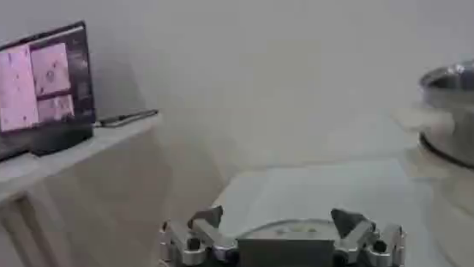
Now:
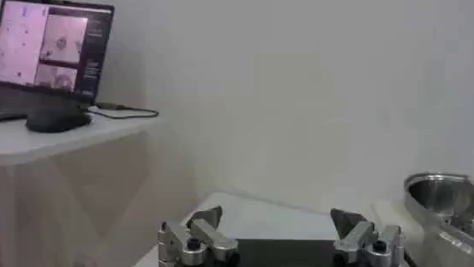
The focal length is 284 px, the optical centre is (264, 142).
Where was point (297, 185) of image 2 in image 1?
[316, 140]
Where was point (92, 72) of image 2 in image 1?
[84, 92]
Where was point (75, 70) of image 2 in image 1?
[69, 96]
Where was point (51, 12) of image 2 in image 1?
[31, 49]
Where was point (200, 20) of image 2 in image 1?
[168, 6]
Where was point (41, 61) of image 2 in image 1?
[38, 98]
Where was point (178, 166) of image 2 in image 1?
[197, 160]
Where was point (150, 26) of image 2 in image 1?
[125, 31]
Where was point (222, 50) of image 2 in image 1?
[199, 28]
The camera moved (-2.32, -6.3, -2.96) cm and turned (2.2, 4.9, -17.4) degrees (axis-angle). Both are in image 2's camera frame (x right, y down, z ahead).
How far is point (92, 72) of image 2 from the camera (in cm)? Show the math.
Same point in image 1: (84, 92)
Lens distortion: small
Corrected for the turn = (84, 92) rotated by (-2.2, -4.9, 17.4) degrees = (74, 43)
Shift in y = 43 - 72 = -29 px
Pixels from centre = 43 - 142 = -99 px
Depth = (focal length · move down - pixels from centre · move ahead) / shift = (284 · (-6.3) - (-99) · (-2.96)) / (-29) = (-1789.2 - 293.04) / (-29) = -2082.24 / (-29) = 71.8 cm
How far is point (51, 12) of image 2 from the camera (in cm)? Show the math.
Same point in image 1: (31, 49)
Lens distortion: small
Corrected for the turn = (31, 49) rotated by (-2.2, -4.9, 17.4) degrees = (33, -18)
Shift in y = -18 - 12 = -30 px
Pixels from centre = -18 - 142 = -160 px
Depth = (focal length · move down - pixels from centre · move ahead) / shift = (284 · (-6.3) - (-160) · (-2.96)) / (-30) = (-1789.2 - 473.6) / (-30) = -2262.8 / (-30) = 75.4 cm
